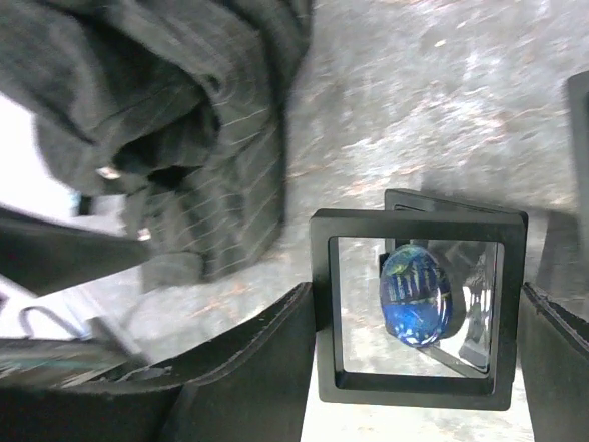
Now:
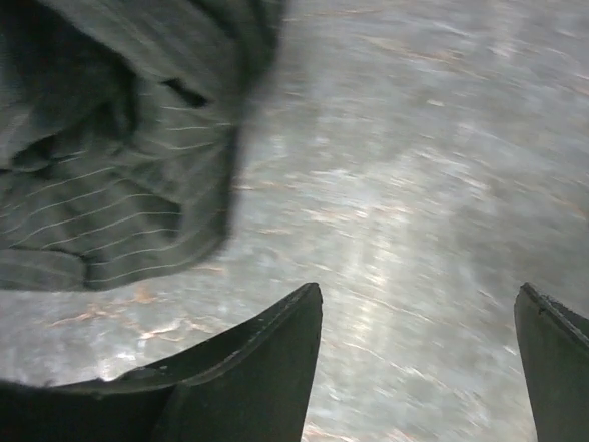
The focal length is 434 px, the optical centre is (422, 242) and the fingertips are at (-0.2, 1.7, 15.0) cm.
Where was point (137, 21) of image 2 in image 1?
[165, 25]
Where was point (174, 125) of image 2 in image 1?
[226, 121]
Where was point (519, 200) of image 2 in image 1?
[532, 130]
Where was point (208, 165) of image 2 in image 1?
[258, 155]
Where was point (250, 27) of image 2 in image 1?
[280, 19]
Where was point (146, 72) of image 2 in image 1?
[194, 74]
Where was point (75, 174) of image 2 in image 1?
[195, 186]
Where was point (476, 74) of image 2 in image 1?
out of view
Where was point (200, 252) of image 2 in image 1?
[263, 239]
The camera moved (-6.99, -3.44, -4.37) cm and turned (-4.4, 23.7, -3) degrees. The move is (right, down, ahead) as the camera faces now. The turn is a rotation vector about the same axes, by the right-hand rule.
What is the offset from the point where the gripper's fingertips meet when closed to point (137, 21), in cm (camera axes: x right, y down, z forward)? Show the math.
In image 1: (165, 25)
Lens distortion: small
With the camera's turn undone = (165, 25) rotated by (4.4, -23.7, 3) degrees = (-192, -166)
Shift in x = -192 - 137 = -329 px
Pixels from centre = -192 - 422 = -614 px
Depth = (focal length · move right - pixels from centre · move ahead) / shift = (434 · (-6.99) - (-614) · (-4.37)) / (-329) = (-3033.66 - 2683.18) / (-329) = -5716.84 / (-329) = 17.4 cm
Right of the camera ≈ -11.6 cm
Down from the camera ≈ -9.0 cm
Offset = (right, down, depth) - fingertips = (-11.6, -9.0, 17.4) - (-0.2, 1.7, 15.0) = (-11.4, -10.7, 2.4) cm
Is that point where the fingertips would close? no
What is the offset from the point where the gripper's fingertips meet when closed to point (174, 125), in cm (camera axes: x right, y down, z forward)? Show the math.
In image 1: (226, 121)
Lens distortion: small
With the camera's turn undone = (226, 121) rotated by (4.4, -23.7, 3) degrees = (-61, 11)
Shift in x = -61 - 174 = -235 px
Pixels from centre = -61 - 422 = -483 px
Depth = (focal length · move right - pixels from centre · move ahead) / shift = (434 · (-6.99) - (-483) · (-4.37)) / (-235) = (-3033.66 - 2110.71) / (-235) = -5144.37 / (-235) = 21.9 cm
Right of the camera = (x - centre x) · depth / focal length = (174 - 422) · 21.9 / 434 = -12.5 cm
Down from the camera = (y - centre y) · depth / focal length = (125 - 242) · 21.9 / 434 = -5.9 cm
Offset = (right, down, depth) - fingertips = (-12.5, -5.9, 21.9) - (-0.2, 1.7, 15.0) = (-12.3, -7.6, 6.9) cm
Is that point where the fingertips would close? no
